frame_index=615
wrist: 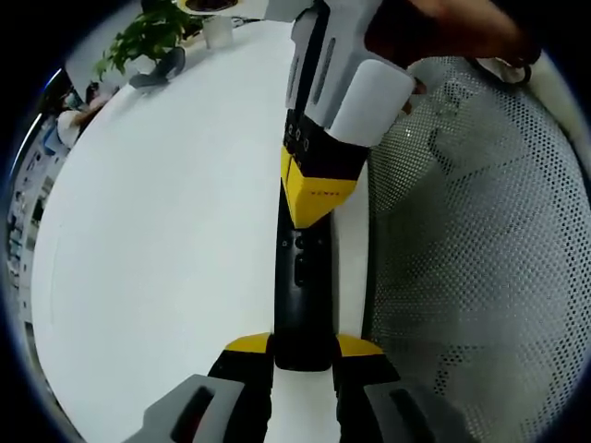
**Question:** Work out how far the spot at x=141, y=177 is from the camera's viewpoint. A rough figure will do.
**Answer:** 17 cm

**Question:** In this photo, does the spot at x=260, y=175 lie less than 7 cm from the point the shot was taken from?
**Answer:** no

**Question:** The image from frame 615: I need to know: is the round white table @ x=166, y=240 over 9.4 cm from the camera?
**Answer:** yes

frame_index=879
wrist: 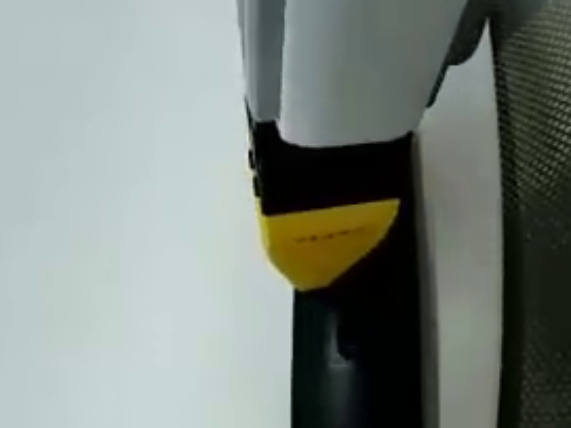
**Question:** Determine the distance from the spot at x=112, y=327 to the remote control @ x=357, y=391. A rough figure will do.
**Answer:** 9 cm

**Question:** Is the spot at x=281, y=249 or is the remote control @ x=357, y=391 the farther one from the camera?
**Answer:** the remote control @ x=357, y=391

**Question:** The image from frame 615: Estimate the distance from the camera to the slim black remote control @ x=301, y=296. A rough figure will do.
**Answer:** 12 cm

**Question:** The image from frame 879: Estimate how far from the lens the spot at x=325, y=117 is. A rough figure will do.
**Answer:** 5 cm

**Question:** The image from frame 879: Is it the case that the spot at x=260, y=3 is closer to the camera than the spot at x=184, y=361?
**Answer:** yes

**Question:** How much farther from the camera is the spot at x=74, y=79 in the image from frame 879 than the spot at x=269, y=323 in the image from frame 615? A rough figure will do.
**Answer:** 8 cm

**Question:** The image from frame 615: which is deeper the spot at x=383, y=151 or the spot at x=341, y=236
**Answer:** the spot at x=383, y=151

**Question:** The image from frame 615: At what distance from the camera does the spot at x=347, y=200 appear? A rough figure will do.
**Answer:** 16 cm

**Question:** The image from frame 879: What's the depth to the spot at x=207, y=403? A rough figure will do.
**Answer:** 13 cm

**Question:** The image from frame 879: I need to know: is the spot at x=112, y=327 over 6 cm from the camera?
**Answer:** yes

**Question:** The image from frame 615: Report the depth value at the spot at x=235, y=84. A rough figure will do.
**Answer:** 23 cm

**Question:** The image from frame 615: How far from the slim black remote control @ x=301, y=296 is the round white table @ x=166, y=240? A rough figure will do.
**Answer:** 13 cm

